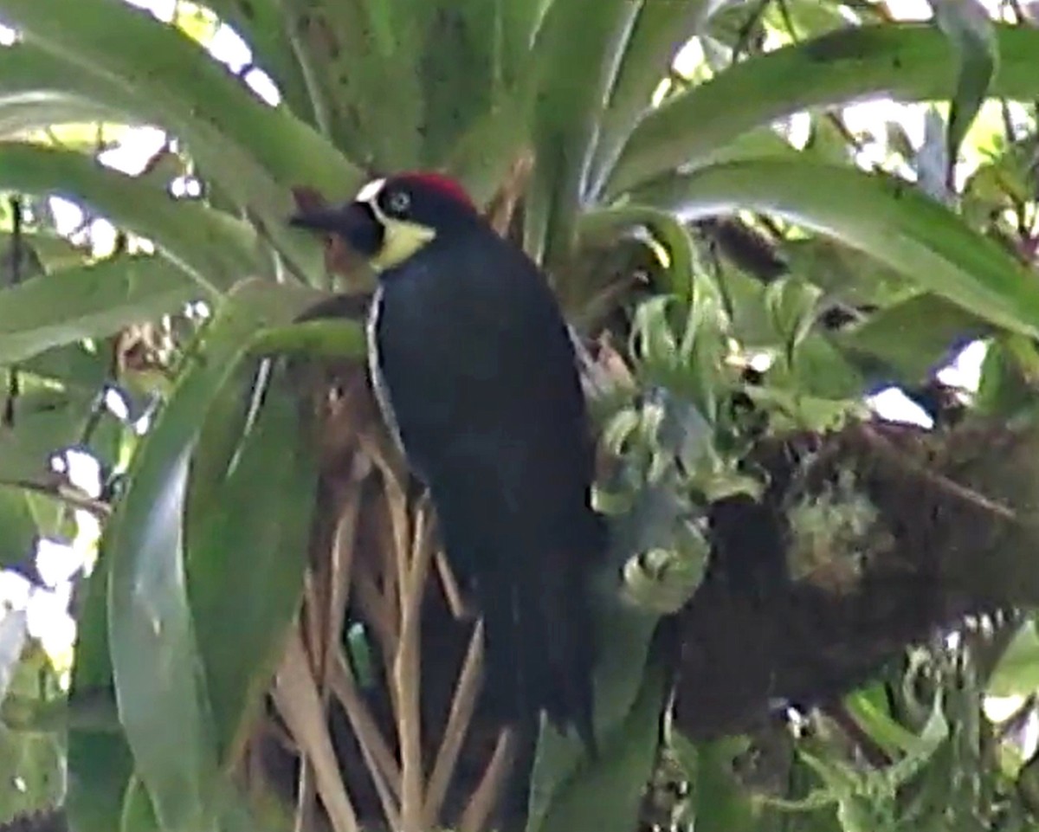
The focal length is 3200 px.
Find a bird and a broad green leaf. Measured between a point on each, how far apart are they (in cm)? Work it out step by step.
Bird: at (488, 429), depth ≈ 103.3 cm
Broad green leaf: at (250, 561), depth ≈ 105.5 cm
Gap across the image ≈ 9.0 cm
Depth gap = 105.5 − 103.3 = 2.2 cm
Distance = √(gap across the image² + depth gap²) = √(9.0² + 2.2²) = 9.3 cm
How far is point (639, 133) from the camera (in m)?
1.116
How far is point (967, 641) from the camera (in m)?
1.127
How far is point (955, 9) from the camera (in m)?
1.026
